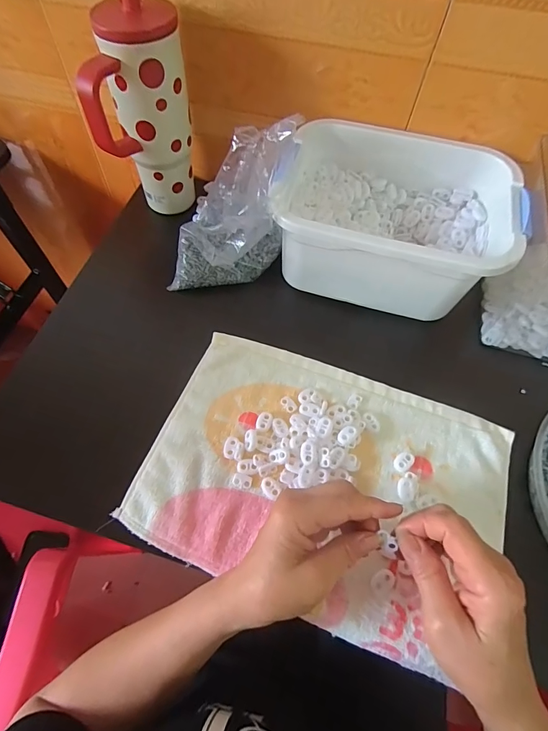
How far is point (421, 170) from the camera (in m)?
0.390
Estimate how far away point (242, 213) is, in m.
0.379
